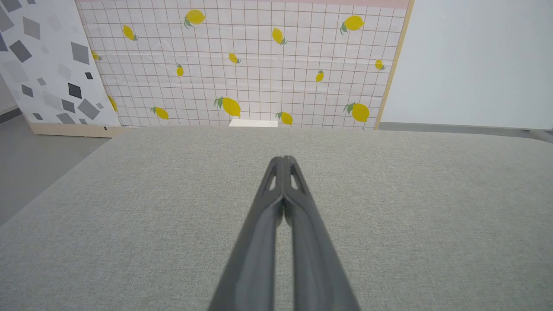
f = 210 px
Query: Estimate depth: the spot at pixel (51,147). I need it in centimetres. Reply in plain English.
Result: In this image, the depth of the spot at pixel (51,147) is roughly 103cm.
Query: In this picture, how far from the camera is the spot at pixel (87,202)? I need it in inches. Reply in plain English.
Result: The distance between the lens and the spot at pixel (87,202) is 11in.
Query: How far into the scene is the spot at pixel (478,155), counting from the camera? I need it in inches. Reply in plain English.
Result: The camera sees the spot at pixel (478,155) at a depth of 15in.
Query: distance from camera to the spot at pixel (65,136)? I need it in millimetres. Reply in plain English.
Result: From the viewpoint of this photo, the spot at pixel (65,136) is 1116mm away.
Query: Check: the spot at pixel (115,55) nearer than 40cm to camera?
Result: no
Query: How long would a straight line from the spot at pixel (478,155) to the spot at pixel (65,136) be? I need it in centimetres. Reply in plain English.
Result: Measured in 3D, the distance from the spot at pixel (478,155) to the spot at pixel (65,136) is 171cm.
